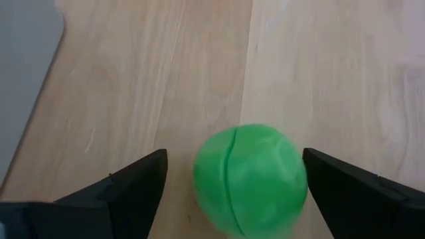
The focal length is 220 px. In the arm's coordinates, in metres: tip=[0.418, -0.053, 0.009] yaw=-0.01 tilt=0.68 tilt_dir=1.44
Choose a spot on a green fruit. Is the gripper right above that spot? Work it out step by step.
Green fruit: pixel (251, 176)
Where the gripper would land: (234, 156)
Error right in the image ≈ 0.001 m
Error up in the image ≈ -0.011 m
Image right, in the arm's axes = (cos(yaw), sin(yaw)) = (cos(-0.01), sin(-0.01)) = (1.000, -0.010)
Image up, in the arm's axes = (-sin(yaw), cos(yaw)) = (0.010, 1.000)
Move = error right × image right + error up × image up = 0.001 × (1.000, -0.010) + (-0.011) × (0.010, 1.000) = (0.001, -0.011) m
Goal = tip + move = (0.418, -0.053) + (0.001, -0.011) = (0.419, -0.064) m
Distance to move = √(0.001² + (-0.011)²) = 0.011 m
Lined up (within 0.02 m)? 0.011 < 0.02, so yes
